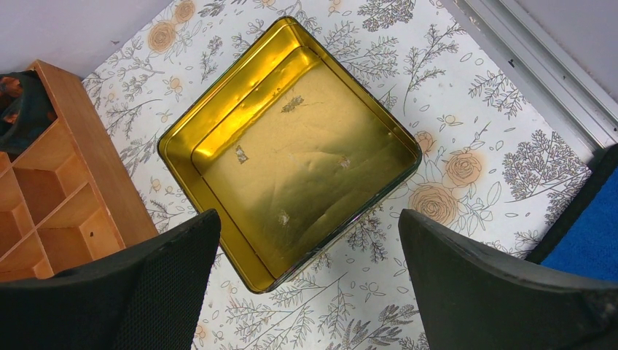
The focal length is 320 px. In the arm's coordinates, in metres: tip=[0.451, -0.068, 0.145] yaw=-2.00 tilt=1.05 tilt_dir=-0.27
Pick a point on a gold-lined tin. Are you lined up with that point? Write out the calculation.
Gold-lined tin: at (286, 151)
Where the gripper would land if lowered straight down: (344, 220)
Offset right in the image ~ -0.063 m
Offset up in the image ~ 0.069 m
Image right, in the arm's axes = (cos(yaw), sin(yaw)) = (cos(-2.00), sin(-2.00)) = (-0.416, -0.909)
Image up, in the arm's axes = (-sin(yaw), cos(yaw)) = (0.909, -0.416)
Move = offset right * image right + offset up * image up = -0.063 * (-0.416, -0.909) + 0.069 * (0.909, -0.416) = (0.089, 0.029) m
Target = tip + move = (0.451, -0.068) + (0.089, 0.029) = (0.540, -0.039) m
Length of the move = sqrt(0.089**2 + 0.029**2) = 0.094 m
Lined up (within 0.02 m)? 0.094 >= 0.02, so no
